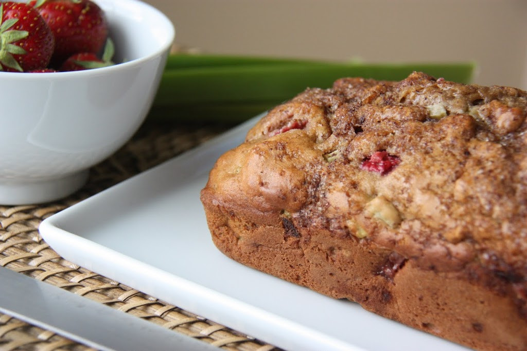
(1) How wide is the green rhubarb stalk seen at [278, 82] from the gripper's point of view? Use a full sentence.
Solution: A gripper closing on the green rhubarb stalk seen at [278, 82] needs an opening of about 2.4 centimetres.
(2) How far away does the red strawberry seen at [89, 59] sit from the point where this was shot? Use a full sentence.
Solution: The camera sees the red strawberry seen at [89, 59] at a depth of 51.8 centimetres.
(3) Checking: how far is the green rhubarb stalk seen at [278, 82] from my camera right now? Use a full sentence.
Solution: From where the picture was taken, the green rhubarb stalk seen at [278, 82] is about 63.1 centimetres away.
